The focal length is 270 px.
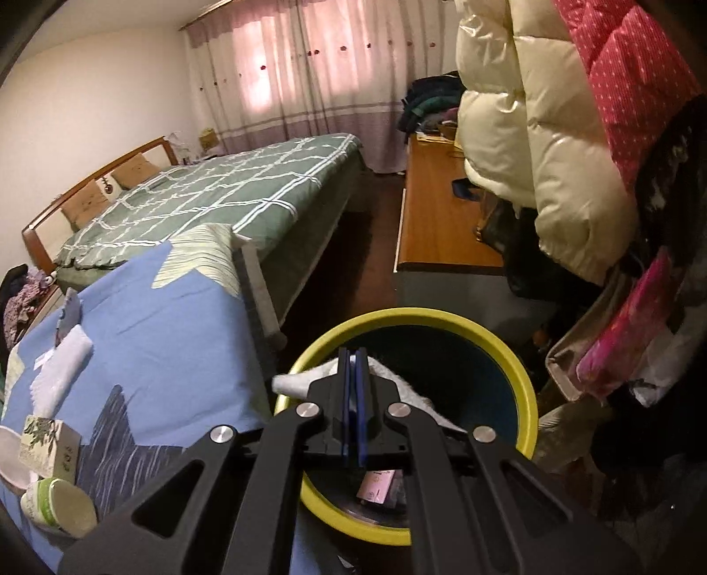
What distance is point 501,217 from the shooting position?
1.658ft

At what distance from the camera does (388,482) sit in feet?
0.906

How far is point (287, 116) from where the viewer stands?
2.516 metres

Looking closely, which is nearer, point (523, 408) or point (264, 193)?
point (523, 408)

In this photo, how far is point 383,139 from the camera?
244.4 cm

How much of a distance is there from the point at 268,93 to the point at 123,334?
3139 mm

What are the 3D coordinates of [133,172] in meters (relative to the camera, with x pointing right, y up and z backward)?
(-2.067, 1.117, -1.791)

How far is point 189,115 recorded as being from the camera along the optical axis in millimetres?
2456

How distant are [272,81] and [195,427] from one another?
325.4cm

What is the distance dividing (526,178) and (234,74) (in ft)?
11.288

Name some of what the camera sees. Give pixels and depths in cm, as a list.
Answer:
- bin [518, 369]: 21.4 cm
- pink packet [376, 484]: 27.8 cm

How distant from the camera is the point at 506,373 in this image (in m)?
0.226

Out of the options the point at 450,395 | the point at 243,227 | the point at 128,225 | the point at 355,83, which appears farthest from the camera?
the point at 355,83

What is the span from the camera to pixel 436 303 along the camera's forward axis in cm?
61.0

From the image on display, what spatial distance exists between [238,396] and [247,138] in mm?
3367

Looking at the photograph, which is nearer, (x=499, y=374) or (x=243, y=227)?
(x=499, y=374)

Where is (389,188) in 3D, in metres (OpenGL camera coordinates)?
(0.390, 1.002, -2.548)

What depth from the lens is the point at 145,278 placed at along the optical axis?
0.310 m
